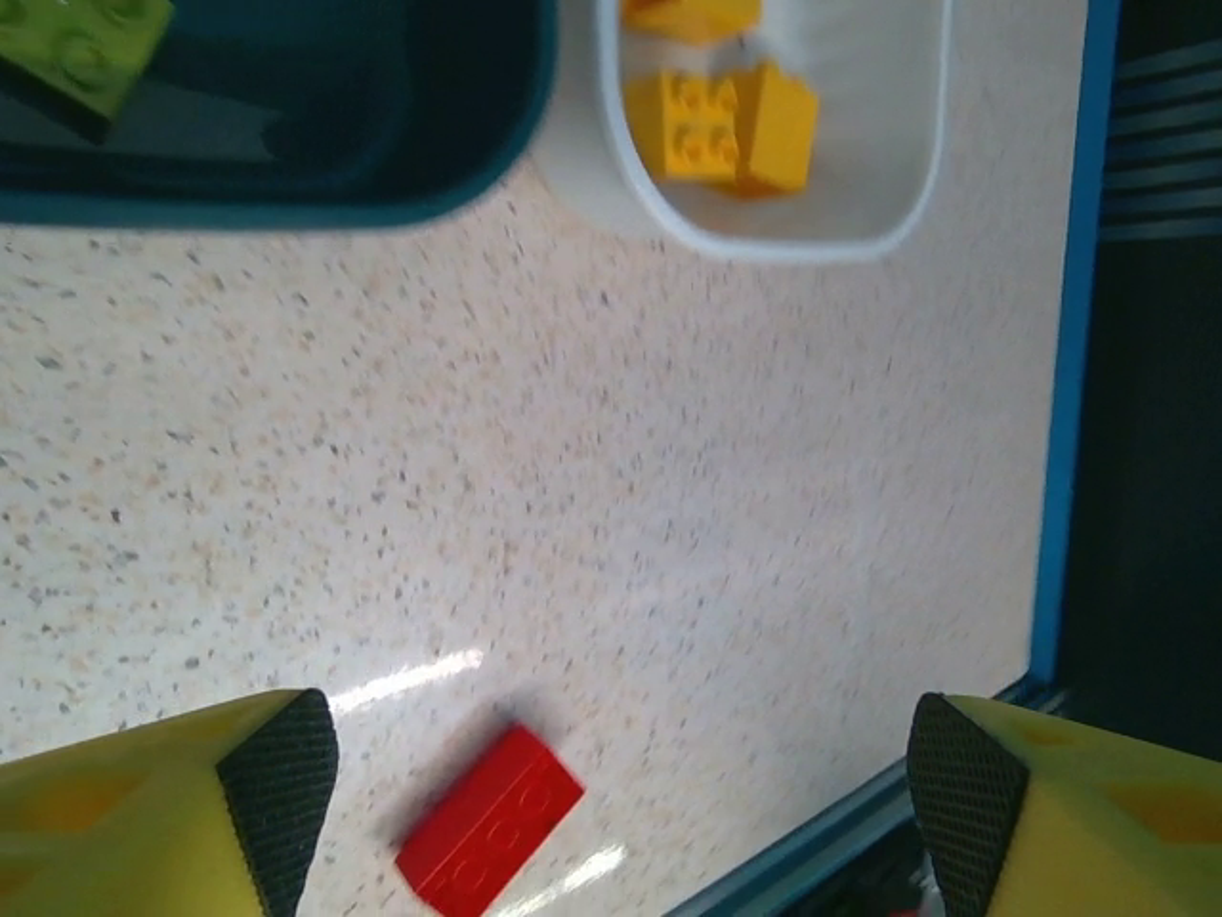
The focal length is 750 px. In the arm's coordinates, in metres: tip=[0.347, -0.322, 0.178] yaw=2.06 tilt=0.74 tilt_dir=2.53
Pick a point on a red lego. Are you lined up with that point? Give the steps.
Red lego: pixel (464, 851)
Going straight down, the gripper lands at: (274, 504)
Error right in the picture ≈ 0.047 m
Error up in the picture ≈ -0.125 m
Picture right, in the arm's axes = (cos(yaw), sin(yaw)) = (cos(2.06), sin(2.06)) = (-0.470, 0.883)
Picture up, in the arm's axes = (-sin(yaw), cos(yaw)) = (-0.883, -0.470)
Move = error right × picture right + error up × picture up = 0.047 × (-0.470, 0.883) + (-0.125) × (-0.883, -0.470) = (0.088, 0.100) m
New position = tip + move = (0.347, -0.322) + (0.088, 0.100) = (0.435, -0.222) m
Distance to move = √(0.088² + 0.100²) = 0.133 m
Lined up (within 0.02 m)? 0.133 ≥ 0.02, so no
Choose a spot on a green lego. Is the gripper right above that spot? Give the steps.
Green lego: pixel (86, 48)
Going straight down, the gripper lands at: (274, 504)
Error right in the picture ≈ -0.036 m
Error up in the picture ≈ 0.112 m
Picture right, in the arm's axes = (cos(yaw), sin(yaw)) = (cos(2.06), sin(2.06)) = (-0.470, 0.883)
Picture up, in the arm's axes = (-sin(yaw), cos(yaw)) = (-0.883, -0.470)
Move = error right × picture right + error up × picture up = -0.036 × (-0.470, 0.883) + 0.112 × (-0.883, -0.470) = (-0.082, -0.084) m
New position = tip + move = (0.347, -0.322) + (-0.082, -0.084) = (0.265, -0.406) m
Distance to move = √((-0.082)² + (-0.084)²) = 0.117 m
Lined up (within 0.02 m)? 0.117 ≥ 0.02, so no
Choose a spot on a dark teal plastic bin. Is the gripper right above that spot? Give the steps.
Dark teal plastic bin: pixel (302, 113)
Going straight down, the gripper lands at: (274, 504)
Error right in the picture ≈ 0.014 m
Error up in the picture ≈ 0.111 m
Picture right, in the arm's axes = (cos(yaw), sin(yaw)) = (cos(2.06), sin(2.06)) = (-0.470, 0.883)
Picture up, in the arm's axes = (-sin(yaw), cos(yaw)) = (-0.883, -0.470)
Move = error right × picture right + error up × picture up = 0.014 × (-0.470, 0.883) + 0.111 × (-0.883, -0.470) = (-0.105, -0.040) m
New position = tip + move = (0.347, -0.322) + (-0.105, -0.040) = (0.242, -0.362) m
Distance to move = √((-0.105)² + (-0.040)²) = 0.112 m
Lined up (within 0.02 m)? 0.112 ≥ 0.02, so no
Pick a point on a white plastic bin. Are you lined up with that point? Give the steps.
White plastic bin: pixel (871, 56)
Going straight down, the gripper lands at: (274, 504)
Error right in the picture ≈ 0.221 m
Error up in the picture ≈ 0.158 m
Picture right, in the arm's axes = (cos(yaw), sin(yaw)) = (cos(2.06), sin(2.06)) = (-0.470, 0.883)
Picture up, in the arm's axes = (-sin(yaw), cos(yaw)) = (-0.883, -0.470)
Move = error right × picture right + error up × picture up = 0.221 × (-0.470, 0.883) + 0.158 × (-0.883, -0.470) = (-0.243, 0.121) m
New position = tip + move = (0.347, -0.322) + (-0.243, 0.121) = (0.104, -0.201) m
Distance to move = √((-0.243)² + 0.121²) = 0.271 m
Lined up (within 0.02 m)? 0.271 ≥ 0.02, so no
